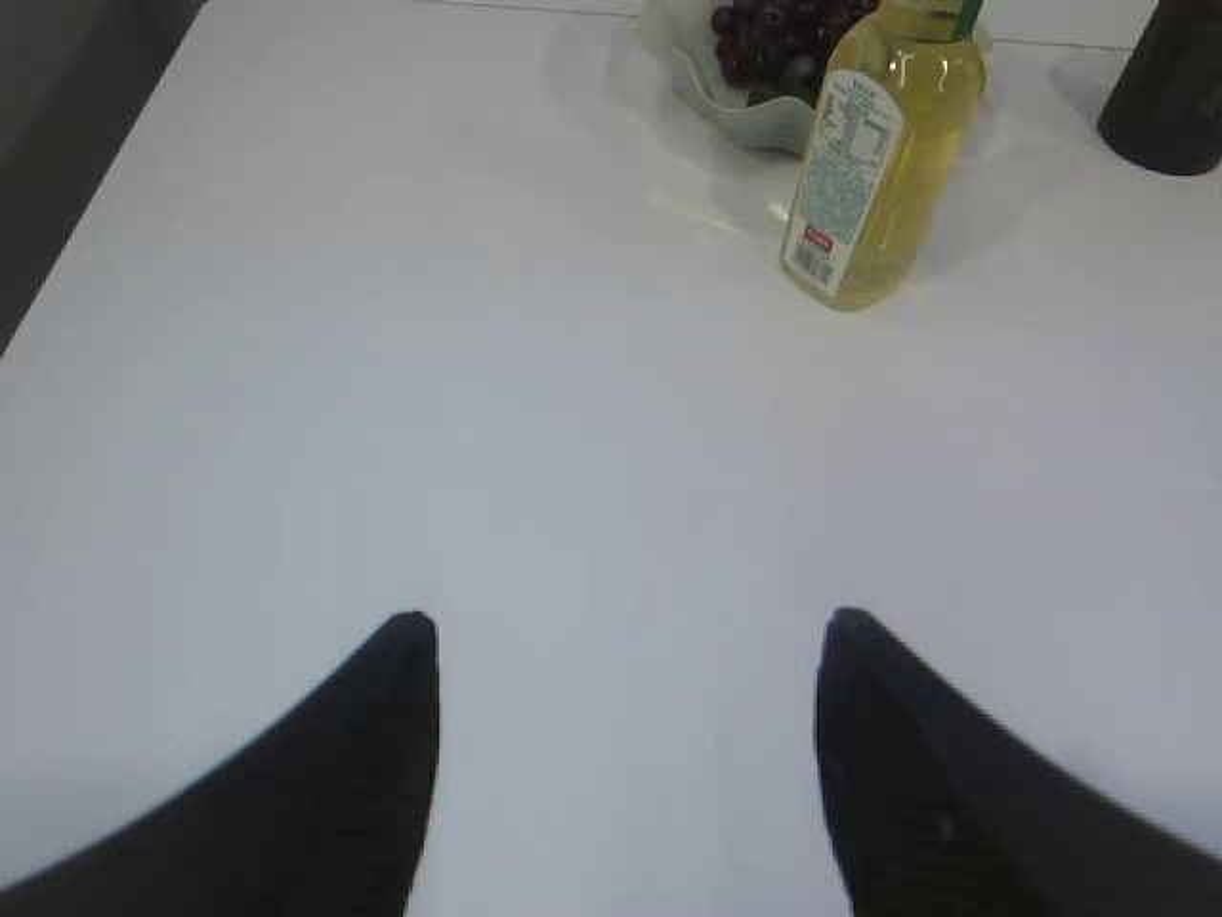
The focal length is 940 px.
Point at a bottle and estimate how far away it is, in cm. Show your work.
Location: (879, 157)
Opposite edges: (814, 123), (950, 169)
Apparent size = √((950 - 814)² + (169 - 123)²) = 144 px
Physical size ≈ 6.3 cm
Distance = focal length × physical size / apparent size = 940 × 6.3 / 144 = 41.1 cm
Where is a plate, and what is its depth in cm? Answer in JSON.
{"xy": [688, 79], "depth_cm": 53.6}
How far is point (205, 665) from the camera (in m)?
0.34
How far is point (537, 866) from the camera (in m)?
0.31
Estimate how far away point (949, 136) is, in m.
0.40
